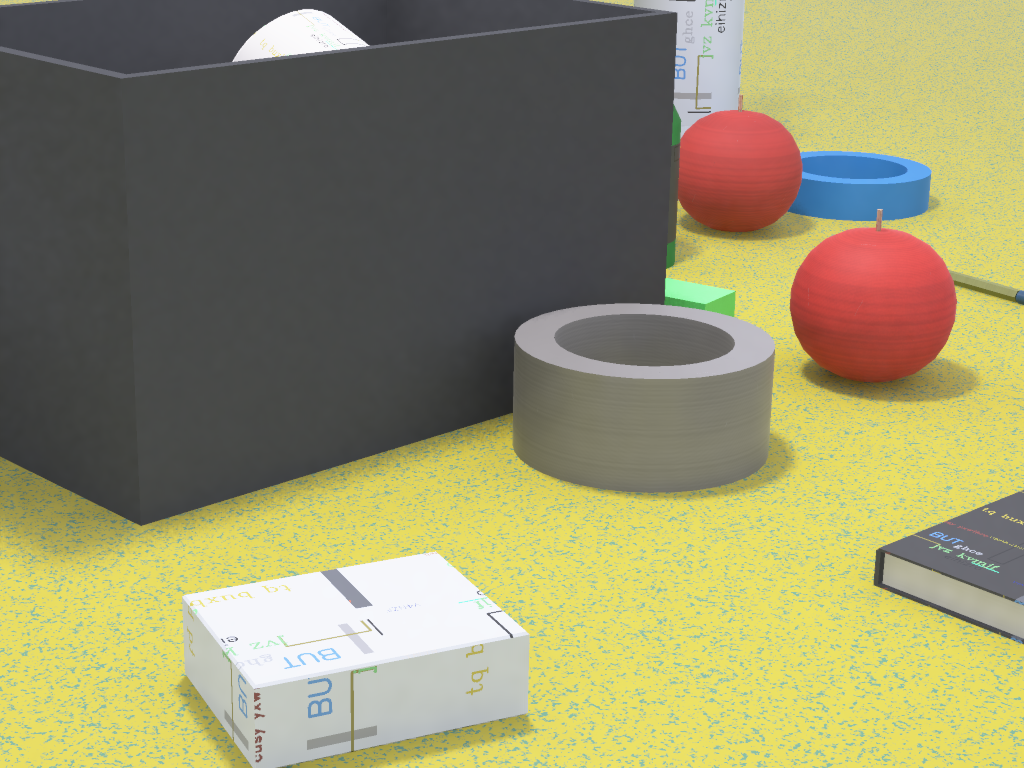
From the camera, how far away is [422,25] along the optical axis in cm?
99.9

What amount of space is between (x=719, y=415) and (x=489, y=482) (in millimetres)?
97

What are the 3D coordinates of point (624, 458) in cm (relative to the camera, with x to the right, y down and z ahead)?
(4.5, 3.0, 77.5)

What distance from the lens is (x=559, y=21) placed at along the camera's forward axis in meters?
0.93

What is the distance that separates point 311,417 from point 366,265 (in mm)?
65

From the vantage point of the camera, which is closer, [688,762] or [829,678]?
[688,762]

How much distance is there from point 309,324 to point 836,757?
0.30m

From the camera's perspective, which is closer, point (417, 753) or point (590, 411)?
point (417, 753)

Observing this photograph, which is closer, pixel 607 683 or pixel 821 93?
pixel 607 683

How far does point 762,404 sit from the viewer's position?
79.6 cm

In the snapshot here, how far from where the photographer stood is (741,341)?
815 mm

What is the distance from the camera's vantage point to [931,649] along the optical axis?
0.65 m

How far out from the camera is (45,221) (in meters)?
0.74

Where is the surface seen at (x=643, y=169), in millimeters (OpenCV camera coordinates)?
(61, -99, 893)

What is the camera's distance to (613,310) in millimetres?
856

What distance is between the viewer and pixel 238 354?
750 mm

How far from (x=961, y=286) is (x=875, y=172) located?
9.58 inches
